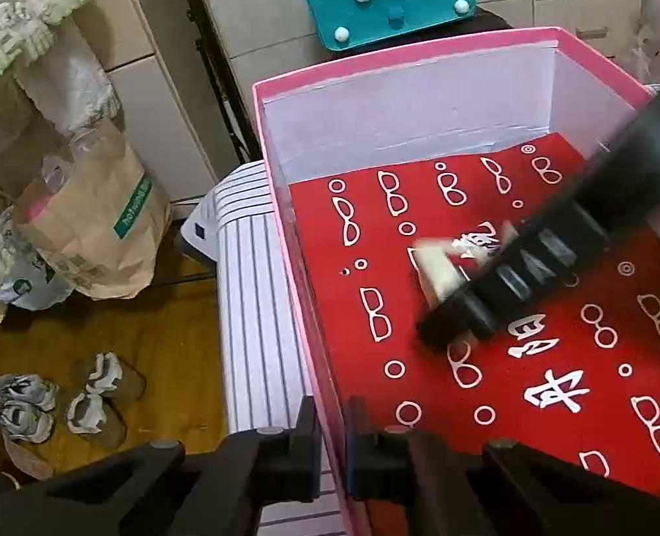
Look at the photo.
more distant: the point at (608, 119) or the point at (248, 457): the point at (608, 119)
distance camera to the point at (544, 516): 6.1 cm
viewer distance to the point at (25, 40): 71.6 cm
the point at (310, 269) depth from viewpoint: 29.8 cm
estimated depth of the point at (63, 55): 90.8 cm
